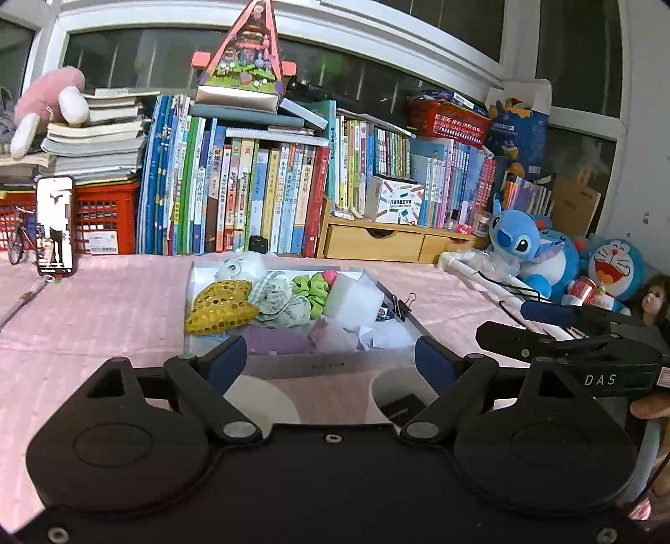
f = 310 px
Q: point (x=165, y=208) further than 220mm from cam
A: yep
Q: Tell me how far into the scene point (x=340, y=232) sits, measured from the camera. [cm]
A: 63.7cm
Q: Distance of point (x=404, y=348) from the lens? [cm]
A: 35.4cm
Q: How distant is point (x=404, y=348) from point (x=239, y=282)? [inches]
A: 8.7in
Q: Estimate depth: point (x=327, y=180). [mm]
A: 640mm
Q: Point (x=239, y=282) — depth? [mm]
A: 388mm
